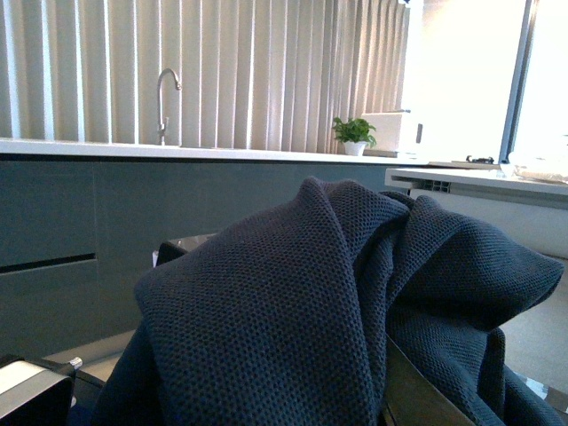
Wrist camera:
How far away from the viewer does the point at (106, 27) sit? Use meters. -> Roughly 1.524 m
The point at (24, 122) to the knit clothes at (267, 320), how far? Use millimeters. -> Roughly 1719 mm
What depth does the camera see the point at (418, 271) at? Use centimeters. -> Roughly 9.0 cm
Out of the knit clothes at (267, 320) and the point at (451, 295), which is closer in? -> The knit clothes at (267, 320)
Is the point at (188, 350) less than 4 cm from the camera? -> Nope
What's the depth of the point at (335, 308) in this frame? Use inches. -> Roughly 2.6 in
